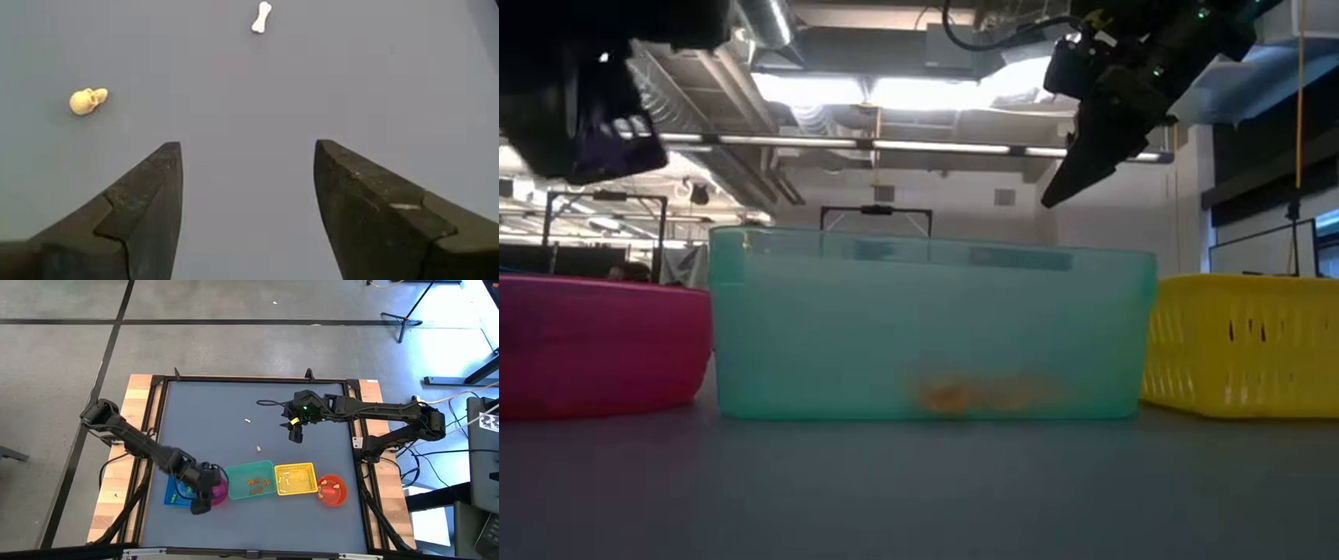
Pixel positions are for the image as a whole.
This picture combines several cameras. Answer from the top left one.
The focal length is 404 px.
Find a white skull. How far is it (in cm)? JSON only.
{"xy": [88, 99], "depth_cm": 25.8}
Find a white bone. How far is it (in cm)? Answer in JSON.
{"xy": [261, 19], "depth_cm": 29.6}
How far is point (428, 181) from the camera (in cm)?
26.7
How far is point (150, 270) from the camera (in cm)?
7.0
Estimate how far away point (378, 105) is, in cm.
28.3
